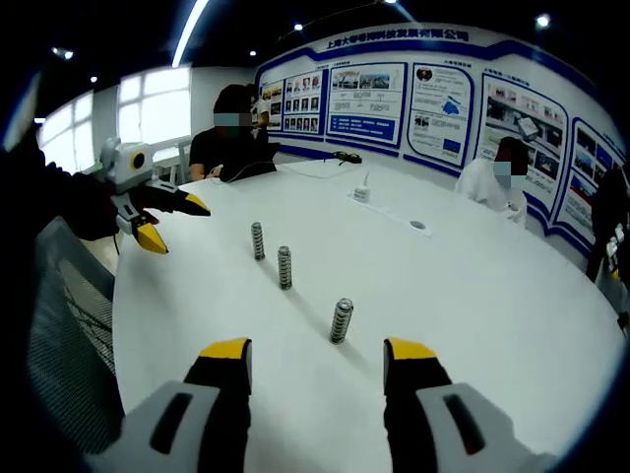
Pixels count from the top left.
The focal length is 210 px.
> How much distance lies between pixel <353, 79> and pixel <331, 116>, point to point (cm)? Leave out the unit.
67.3
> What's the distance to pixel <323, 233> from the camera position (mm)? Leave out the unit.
383
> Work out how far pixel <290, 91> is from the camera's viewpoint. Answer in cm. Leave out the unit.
294.0
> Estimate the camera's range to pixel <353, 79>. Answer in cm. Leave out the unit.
202.3
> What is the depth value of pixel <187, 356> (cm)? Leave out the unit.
15.6
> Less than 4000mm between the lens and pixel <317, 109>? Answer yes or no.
Yes.
